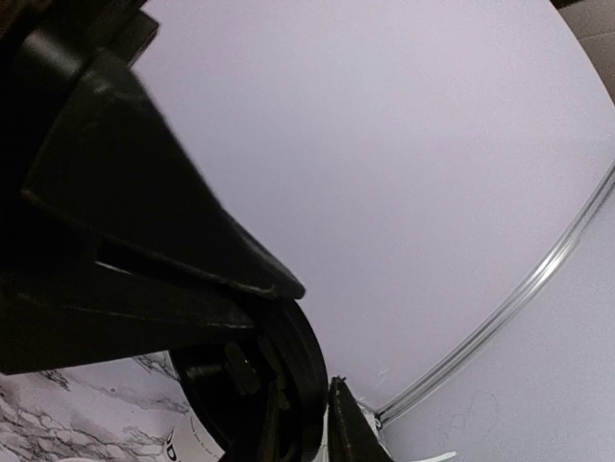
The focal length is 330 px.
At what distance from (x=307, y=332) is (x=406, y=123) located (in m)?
0.533

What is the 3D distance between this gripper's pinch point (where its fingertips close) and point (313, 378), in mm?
14

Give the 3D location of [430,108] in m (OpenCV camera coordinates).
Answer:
(0.235, -0.213, 0.533)

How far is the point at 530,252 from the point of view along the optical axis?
60.8 centimetres

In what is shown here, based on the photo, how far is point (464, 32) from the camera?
0.488 m

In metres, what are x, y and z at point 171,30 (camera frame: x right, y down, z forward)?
(-0.229, -0.354, 0.491)

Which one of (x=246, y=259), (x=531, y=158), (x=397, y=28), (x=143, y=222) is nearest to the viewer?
(x=143, y=222)

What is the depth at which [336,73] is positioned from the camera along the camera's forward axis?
519 mm

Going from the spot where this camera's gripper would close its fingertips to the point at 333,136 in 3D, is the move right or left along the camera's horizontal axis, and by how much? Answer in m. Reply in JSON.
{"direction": "right", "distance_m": 0.058}

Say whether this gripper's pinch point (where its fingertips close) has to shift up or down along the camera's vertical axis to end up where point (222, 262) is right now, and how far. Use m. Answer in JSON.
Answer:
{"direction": "up", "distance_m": 0.045}

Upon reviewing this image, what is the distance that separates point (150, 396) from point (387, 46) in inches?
25.23

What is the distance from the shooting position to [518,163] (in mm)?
556

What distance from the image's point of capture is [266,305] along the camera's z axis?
0.086 meters

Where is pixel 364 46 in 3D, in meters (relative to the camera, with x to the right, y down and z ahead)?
(0.112, -0.311, 0.505)

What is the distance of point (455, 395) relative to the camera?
61.0cm

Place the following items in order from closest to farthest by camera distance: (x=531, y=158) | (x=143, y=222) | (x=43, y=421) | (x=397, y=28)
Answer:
(x=143, y=222)
(x=43, y=421)
(x=397, y=28)
(x=531, y=158)

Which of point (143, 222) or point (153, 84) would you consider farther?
point (153, 84)

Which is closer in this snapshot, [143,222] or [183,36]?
[143,222]

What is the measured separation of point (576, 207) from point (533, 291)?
223 millimetres

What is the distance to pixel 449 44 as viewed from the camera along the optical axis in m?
0.498

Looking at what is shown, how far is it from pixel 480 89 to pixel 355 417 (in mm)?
633

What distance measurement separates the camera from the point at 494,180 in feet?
1.858

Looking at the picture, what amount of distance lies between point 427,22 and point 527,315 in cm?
62.7

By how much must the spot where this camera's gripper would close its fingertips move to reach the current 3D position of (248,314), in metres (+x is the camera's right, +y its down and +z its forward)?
(-0.015, -0.029, -0.008)

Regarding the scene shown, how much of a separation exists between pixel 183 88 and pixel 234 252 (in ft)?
1.826

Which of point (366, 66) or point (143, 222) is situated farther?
point (366, 66)

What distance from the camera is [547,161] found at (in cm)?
55.2
